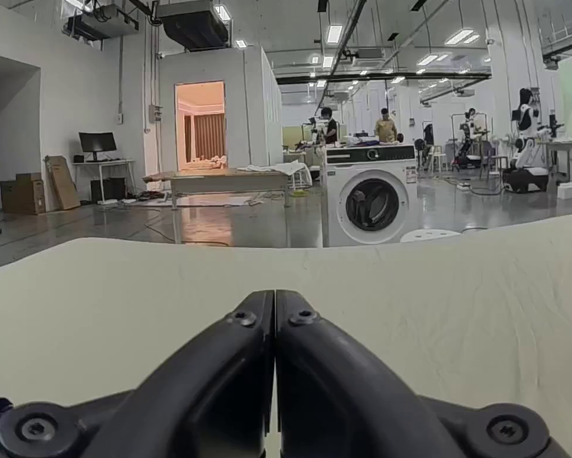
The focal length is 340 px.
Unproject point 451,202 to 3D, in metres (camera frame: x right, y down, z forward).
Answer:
(2.260, -0.267, 4.223)

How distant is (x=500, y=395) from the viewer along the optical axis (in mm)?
320

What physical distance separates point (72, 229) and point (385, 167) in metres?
3.528

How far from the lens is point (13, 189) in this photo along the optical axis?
4.115 metres

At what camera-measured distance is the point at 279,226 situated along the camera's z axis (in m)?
3.723

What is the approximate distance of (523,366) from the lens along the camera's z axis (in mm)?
354

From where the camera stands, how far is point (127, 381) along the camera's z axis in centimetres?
39.2

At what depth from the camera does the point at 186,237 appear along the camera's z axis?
3.355 meters

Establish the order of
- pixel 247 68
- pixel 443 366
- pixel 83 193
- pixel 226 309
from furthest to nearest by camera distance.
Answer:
1. pixel 247 68
2. pixel 83 193
3. pixel 226 309
4. pixel 443 366

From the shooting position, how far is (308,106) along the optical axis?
780.2 cm

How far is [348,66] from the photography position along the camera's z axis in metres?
7.655

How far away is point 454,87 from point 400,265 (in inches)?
336.52

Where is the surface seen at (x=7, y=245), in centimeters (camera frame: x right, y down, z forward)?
(-279.7, 35.5, 265.3)

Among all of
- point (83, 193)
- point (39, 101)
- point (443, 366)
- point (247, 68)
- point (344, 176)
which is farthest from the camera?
point (247, 68)

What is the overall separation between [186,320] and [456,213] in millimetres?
3738

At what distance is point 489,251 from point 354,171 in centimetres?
130.7

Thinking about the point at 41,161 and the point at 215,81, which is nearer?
the point at 41,161

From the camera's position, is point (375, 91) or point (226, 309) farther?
point (375, 91)

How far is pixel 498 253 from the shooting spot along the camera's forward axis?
2.459ft

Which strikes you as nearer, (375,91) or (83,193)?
(83,193)

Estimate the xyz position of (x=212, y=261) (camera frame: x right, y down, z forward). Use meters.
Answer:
(-0.194, 0.092, 0.886)

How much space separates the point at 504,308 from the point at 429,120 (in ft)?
27.204

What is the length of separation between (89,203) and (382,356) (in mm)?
6150
